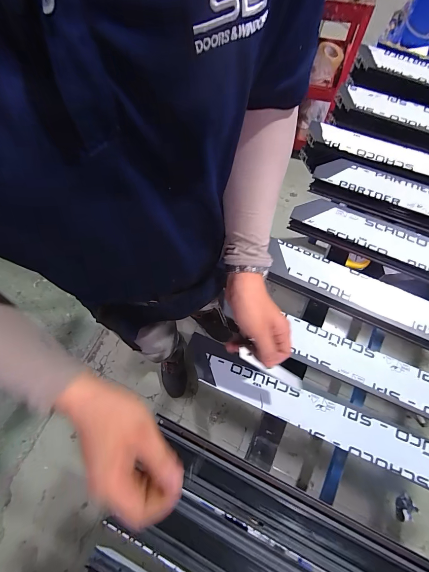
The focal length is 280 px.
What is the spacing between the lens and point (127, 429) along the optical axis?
261mm

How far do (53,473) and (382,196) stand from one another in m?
1.565

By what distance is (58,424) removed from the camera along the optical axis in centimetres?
125.9

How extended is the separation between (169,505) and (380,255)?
50.9 cm

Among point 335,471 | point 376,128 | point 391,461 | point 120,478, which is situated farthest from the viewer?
point 335,471

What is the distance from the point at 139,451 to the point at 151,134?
0.274 meters

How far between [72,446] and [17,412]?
32.6 cm

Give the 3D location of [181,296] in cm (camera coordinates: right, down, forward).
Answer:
(-6.1, 2.0, 51.2)

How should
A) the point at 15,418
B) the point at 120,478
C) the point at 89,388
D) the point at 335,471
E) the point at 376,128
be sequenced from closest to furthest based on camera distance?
the point at 120,478 → the point at 89,388 → the point at 376,128 → the point at 335,471 → the point at 15,418

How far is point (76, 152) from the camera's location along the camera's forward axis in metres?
0.188

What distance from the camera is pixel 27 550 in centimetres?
109.8

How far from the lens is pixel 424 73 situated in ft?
2.197

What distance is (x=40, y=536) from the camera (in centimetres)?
111.3

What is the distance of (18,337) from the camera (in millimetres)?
276

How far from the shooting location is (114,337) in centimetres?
136.6

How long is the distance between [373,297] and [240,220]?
41.8 cm

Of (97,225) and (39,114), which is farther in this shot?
(97,225)

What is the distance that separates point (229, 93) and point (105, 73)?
0.094 metres

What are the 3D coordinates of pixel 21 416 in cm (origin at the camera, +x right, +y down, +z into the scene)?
(-89.5, 60.9, 128.3)

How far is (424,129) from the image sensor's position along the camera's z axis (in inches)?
24.52

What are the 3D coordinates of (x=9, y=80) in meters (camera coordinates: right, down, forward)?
(-0.104, -0.103, 0.147)

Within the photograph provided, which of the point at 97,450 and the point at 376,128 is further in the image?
the point at 376,128

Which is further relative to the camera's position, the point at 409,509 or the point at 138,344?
the point at 409,509
